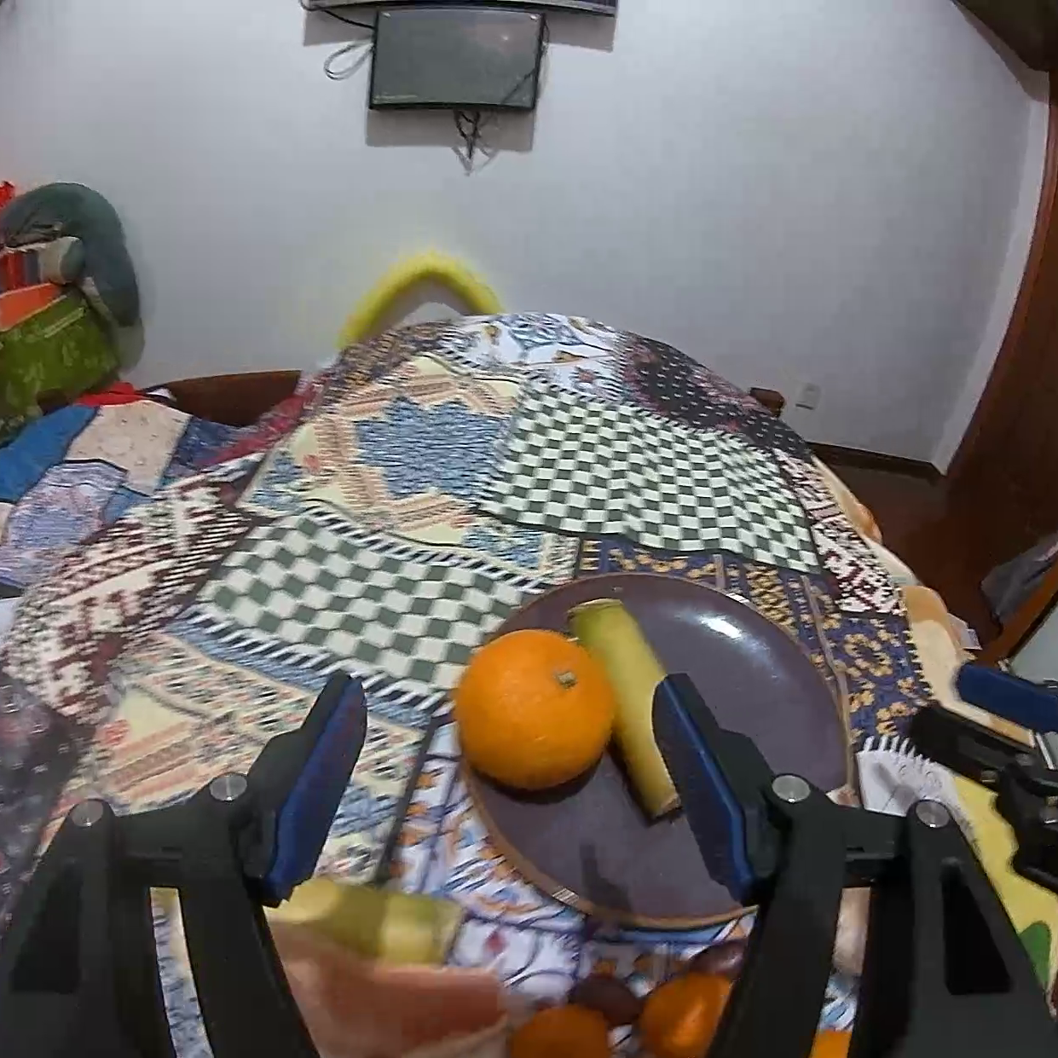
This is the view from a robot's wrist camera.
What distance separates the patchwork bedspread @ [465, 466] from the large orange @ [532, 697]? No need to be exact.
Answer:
253 millimetres.
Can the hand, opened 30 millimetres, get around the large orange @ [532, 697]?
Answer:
Nope.
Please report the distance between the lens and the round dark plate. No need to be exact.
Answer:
189 millimetres.
